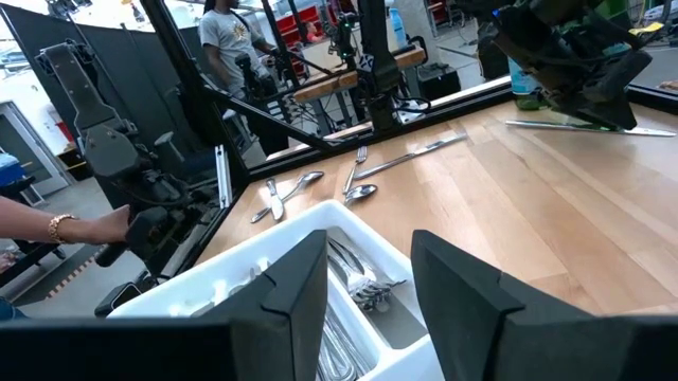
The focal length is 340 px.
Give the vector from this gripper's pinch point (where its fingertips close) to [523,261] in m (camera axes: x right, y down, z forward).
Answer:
(0.163, 0.049, 0.211)

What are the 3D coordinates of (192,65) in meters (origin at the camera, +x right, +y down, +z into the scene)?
(-0.294, -0.252, 0.688)

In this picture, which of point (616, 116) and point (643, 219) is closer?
point (643, 219)

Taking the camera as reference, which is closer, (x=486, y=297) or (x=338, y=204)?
(x=486, y=297)

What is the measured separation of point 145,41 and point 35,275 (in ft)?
8.32

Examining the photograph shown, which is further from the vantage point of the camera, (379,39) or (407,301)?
(379,39)

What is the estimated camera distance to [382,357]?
23.3cm

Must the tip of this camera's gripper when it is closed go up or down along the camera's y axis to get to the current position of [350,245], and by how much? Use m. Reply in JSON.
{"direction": "down", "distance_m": 0.048}

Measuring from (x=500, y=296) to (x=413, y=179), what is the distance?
1.600 feet

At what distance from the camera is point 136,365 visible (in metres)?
0.03

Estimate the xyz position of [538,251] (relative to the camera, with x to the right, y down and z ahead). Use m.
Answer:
(0.190, 0.058, 0.325)

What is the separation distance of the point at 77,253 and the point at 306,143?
380.2cm

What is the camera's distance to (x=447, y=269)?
0.257 feet

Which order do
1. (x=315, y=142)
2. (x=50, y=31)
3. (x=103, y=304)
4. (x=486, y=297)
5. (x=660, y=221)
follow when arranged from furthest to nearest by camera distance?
(x=50, y=31) → (x=315, y=142) → (x=103, y=304) → (x=660, y=221) → (x=486, y=297)

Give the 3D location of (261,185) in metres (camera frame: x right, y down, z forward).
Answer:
(-0.176, -0.010, 0.782)

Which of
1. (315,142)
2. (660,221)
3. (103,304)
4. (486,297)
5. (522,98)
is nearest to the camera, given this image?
(486,297)

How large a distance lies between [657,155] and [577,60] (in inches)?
5.47

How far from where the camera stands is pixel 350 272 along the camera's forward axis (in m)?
0.37

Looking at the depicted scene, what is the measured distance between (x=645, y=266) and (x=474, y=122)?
1.433 ft

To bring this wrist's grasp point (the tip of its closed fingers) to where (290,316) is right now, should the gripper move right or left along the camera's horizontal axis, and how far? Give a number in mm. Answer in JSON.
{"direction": "left", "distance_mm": 19}

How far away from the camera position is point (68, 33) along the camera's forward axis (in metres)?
1.87

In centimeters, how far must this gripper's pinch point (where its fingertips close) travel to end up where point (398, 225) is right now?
34.3

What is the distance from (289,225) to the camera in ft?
1.50

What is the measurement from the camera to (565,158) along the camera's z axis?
44.6 centimetres

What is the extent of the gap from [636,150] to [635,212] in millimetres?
128

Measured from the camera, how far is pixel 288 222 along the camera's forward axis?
45.7cm

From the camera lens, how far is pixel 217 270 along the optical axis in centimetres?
43.5
